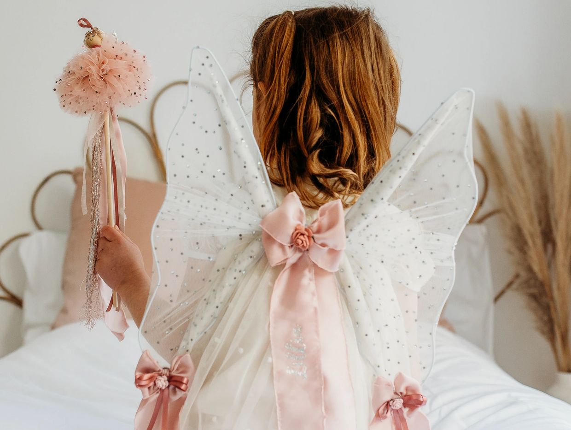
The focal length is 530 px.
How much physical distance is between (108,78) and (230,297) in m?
0.42

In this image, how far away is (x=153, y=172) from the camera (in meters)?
2.08

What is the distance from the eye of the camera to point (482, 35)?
207 cm

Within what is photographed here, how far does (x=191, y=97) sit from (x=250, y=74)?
0.30m

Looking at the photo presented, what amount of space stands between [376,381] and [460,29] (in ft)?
5.61

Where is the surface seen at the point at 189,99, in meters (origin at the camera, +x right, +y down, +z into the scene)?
(-0.13, -0.15, 0.70)

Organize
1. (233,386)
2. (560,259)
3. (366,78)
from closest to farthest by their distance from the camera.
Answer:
(233,386) < (366,78) < (560,259)

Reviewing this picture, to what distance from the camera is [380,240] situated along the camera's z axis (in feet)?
2.54

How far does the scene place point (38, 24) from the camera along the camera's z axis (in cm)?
196

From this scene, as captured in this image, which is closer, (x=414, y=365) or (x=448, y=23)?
(x=414, y=365)

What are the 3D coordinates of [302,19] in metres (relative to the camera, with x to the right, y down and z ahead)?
(0.03, -0.32, 0.86)

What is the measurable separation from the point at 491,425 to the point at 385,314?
531 millimetres

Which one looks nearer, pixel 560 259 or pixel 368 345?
pixel 368 345

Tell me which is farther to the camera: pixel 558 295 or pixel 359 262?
pixel 558 295

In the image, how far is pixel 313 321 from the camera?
720 millimetres

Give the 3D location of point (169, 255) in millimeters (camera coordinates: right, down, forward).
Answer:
(-162, 56, 742)

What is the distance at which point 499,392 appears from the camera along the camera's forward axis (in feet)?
4.22

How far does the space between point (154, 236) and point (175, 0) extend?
1540mm

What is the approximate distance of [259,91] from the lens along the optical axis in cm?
90

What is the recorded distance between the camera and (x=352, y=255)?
2.54 feet

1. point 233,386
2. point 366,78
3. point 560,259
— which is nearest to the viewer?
point 233,386

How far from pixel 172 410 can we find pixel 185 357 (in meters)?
0.09

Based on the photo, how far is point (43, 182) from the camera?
2021mm
